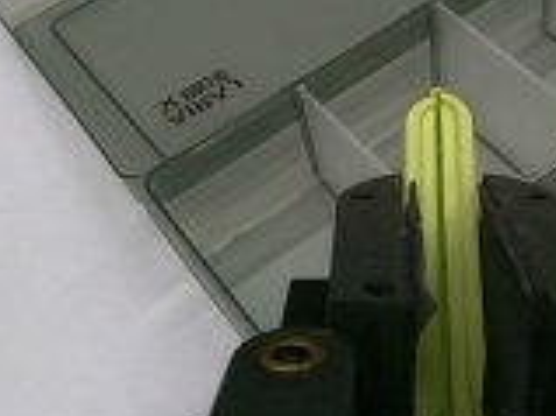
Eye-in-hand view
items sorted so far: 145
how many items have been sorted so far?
145 items have been sorted so far.
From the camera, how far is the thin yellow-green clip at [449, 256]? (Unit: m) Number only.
0.097
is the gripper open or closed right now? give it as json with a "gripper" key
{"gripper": "closed"}
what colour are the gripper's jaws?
black
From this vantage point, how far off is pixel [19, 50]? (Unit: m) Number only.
0.300
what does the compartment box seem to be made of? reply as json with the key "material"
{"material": "plastic"}
